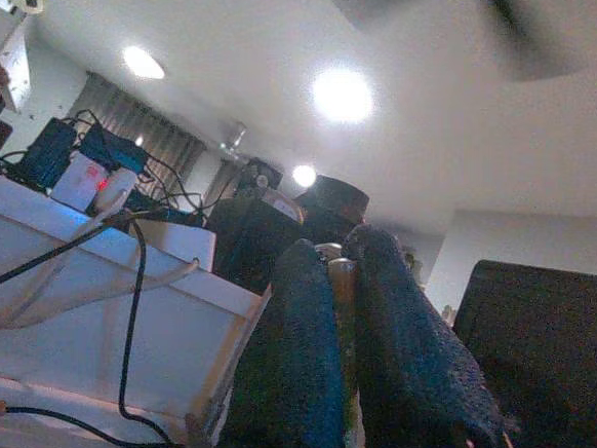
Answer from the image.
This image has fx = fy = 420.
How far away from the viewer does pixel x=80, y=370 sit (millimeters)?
475
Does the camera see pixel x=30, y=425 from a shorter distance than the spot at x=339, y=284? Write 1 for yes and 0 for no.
0
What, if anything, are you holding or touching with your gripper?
A narrow, tan-brown upright object appears to be between your two fingers, though it's unclear what it is.
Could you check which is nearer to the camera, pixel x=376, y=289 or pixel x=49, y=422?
pixel x=376, y=289
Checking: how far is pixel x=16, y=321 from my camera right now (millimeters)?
436
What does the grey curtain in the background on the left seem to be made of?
Woven fabric
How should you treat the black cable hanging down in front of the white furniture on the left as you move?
Avoid snagging or tugging it
